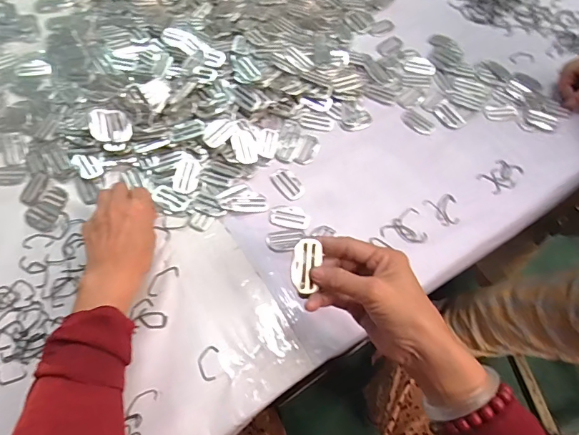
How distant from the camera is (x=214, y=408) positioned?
402 mm

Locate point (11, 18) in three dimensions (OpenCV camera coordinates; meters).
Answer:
(-0.453, -0.324, 0.661)

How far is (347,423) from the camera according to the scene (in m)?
1.067

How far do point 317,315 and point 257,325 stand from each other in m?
0.067

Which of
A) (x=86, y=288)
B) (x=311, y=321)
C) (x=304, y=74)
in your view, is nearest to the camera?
(x=86, y=288)

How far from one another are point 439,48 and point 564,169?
25.9 cm

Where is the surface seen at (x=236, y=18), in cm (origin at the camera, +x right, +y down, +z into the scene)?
(-8.2, -30.8, 63.0)

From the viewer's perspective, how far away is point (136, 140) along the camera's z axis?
1.741 ft

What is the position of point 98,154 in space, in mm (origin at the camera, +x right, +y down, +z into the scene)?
(-249, -83, 529)

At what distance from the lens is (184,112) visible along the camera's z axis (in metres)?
0.547

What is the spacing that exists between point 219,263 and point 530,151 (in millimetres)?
443

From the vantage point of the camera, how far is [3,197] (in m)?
0.509

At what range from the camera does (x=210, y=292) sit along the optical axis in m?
0.457

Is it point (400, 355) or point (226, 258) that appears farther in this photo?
point (226, 258)

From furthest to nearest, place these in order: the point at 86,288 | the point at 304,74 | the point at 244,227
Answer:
the point at 304,74 > the point at 244,227 > the point at 86,288

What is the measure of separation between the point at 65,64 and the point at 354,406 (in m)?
1.004

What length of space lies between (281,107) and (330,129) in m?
0.077

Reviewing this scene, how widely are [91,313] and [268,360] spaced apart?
182 mm

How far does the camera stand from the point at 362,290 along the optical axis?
0.316 m

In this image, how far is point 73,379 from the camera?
11.97 inches

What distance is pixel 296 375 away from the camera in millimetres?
422

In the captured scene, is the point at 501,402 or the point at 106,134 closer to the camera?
the point at 501,402
